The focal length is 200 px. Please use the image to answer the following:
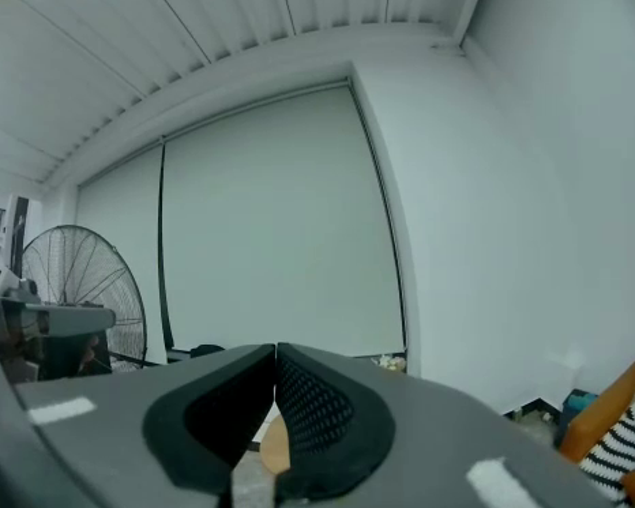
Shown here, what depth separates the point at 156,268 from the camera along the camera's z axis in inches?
54.03

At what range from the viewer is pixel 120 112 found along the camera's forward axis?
121.8 centimetres

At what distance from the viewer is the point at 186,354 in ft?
4.228

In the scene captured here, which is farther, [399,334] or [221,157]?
[221,157]

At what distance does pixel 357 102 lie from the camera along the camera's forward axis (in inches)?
52.13

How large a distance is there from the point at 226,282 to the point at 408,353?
4.088ft

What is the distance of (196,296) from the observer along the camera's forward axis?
1321mm

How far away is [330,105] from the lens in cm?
135.6

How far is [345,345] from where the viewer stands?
3.977 ft

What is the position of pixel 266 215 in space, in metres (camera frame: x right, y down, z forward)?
(-0.336, -0.256, 1.324)

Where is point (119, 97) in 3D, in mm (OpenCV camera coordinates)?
(-1788, -1503, 1060)

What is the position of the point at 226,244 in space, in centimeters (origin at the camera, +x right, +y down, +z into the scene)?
(-62.5, -6.4, 133.2)

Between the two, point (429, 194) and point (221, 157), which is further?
point (221, 157)

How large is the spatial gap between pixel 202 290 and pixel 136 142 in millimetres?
1689

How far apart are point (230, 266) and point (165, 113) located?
4.859 ft

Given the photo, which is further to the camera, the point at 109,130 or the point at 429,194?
the point at 109,130

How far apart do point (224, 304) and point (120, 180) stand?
6.135 feet

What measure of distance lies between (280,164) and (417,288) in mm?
1150

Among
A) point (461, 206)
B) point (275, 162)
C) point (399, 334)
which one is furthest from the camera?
point (275, 162)

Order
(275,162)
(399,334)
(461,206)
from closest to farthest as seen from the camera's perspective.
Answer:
(461,206) → (399,334) → (275,162)

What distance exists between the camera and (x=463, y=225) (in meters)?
1.024

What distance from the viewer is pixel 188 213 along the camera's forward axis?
1382mm

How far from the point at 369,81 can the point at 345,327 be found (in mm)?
1592
